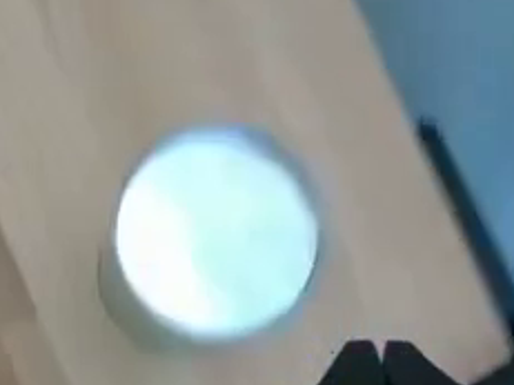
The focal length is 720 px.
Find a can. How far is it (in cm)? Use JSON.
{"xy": [216, 232], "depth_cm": 22.2}
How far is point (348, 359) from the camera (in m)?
0.095
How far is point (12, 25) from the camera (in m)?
0.313
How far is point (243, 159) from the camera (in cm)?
22.7
